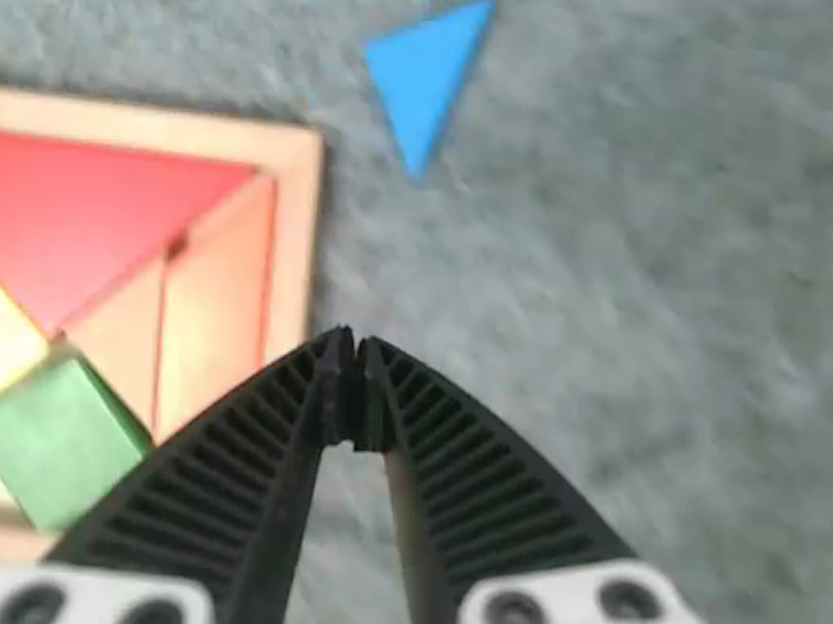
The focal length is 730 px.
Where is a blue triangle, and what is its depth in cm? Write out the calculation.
Pixel: (427, 71)
Opposite edges: (365, 48), (460, 91)
Size in pixels = √((460 − 365)² + (91 − 48)²) = 104 px
Real size ≈ 2.7 cm
Distance = focal length × real size ÷ size in pixels = 730 × 2.7 ÷ 104 = 19.0 cm
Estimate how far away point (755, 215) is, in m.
0.197
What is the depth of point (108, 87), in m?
0.195
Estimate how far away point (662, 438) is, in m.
0.205
